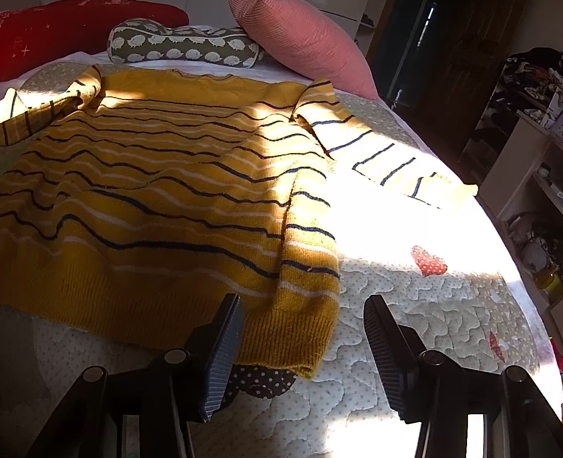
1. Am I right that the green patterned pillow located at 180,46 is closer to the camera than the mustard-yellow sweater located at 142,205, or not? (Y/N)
N.
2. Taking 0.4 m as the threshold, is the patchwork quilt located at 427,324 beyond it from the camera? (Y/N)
N.
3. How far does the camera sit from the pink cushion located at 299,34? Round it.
~52 cm.
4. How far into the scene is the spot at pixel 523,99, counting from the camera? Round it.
~128 cm.
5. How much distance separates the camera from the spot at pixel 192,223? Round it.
~23 cm.
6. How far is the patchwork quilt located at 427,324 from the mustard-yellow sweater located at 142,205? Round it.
~25 cm.
